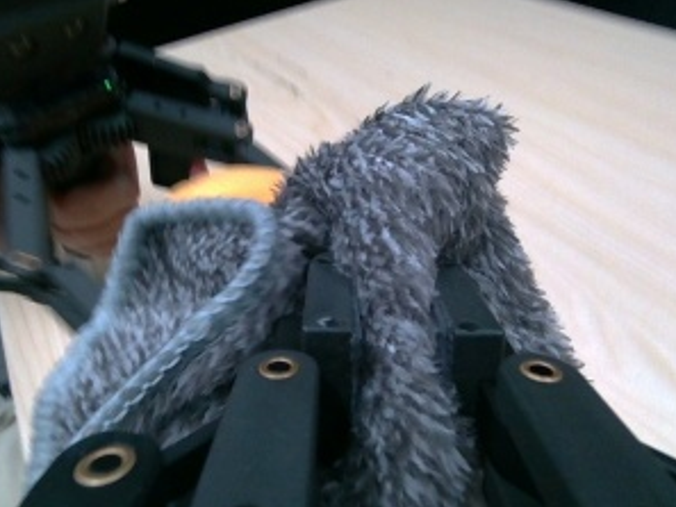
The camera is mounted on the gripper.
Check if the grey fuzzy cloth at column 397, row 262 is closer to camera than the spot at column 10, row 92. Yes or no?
Yes.
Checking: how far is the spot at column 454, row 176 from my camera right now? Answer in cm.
9.3 centimeters.
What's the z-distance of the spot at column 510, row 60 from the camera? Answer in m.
0.455 meters.
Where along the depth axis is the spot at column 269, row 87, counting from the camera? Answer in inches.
17.7 inches.
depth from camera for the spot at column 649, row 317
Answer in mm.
237 millimeters.
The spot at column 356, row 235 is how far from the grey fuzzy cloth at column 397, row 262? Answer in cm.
0.9 centimeters.
